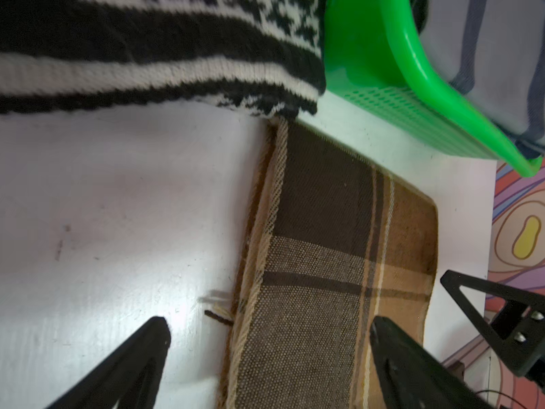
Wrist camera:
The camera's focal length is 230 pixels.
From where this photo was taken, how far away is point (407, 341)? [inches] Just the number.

3.1

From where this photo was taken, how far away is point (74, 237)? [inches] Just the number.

4.7

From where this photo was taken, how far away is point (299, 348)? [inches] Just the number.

6.4

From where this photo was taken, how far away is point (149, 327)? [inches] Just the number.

3.4

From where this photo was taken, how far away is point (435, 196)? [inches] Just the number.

13.9

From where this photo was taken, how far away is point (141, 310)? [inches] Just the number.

5.5

